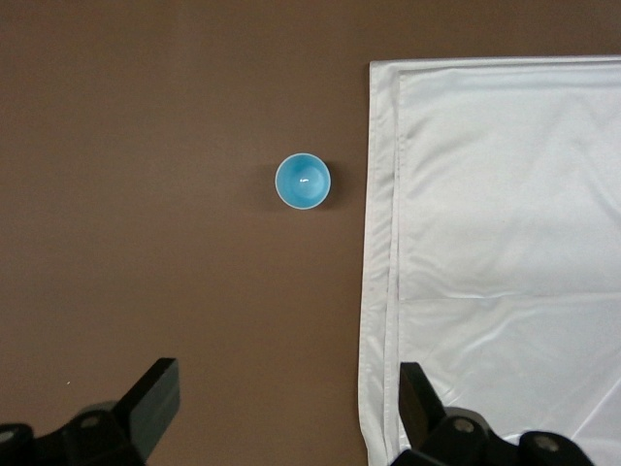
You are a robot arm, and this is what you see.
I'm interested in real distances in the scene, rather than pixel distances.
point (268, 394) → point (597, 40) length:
750 mm.
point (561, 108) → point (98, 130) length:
728 mm.
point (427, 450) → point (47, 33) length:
788 mm.
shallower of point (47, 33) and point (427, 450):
Point (427, 450).
